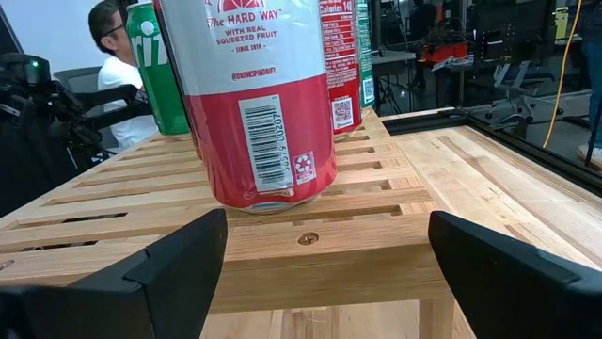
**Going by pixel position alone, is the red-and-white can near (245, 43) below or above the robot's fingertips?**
Above.

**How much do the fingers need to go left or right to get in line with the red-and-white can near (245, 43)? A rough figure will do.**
Left: 3cm.

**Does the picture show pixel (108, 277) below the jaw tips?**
Yes.

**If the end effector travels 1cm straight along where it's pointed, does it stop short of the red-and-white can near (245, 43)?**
Yes.

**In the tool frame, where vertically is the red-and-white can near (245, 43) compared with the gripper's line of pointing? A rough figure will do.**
Up: 6cm.

